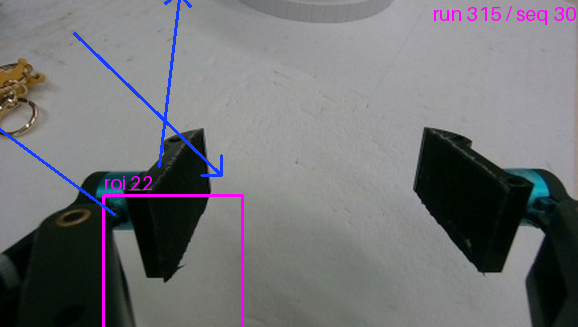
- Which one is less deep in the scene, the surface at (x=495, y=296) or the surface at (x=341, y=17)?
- The surface at (x=495, y=296)
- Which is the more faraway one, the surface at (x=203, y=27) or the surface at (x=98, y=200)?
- The surface at (x=203, y=27)
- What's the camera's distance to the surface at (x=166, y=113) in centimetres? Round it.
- 17 centimetres
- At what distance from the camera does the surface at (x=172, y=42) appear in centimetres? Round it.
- 21 centimetres
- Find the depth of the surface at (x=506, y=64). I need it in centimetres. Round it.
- 22 centimetres
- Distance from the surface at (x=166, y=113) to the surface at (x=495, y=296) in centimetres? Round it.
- 18 centimetres
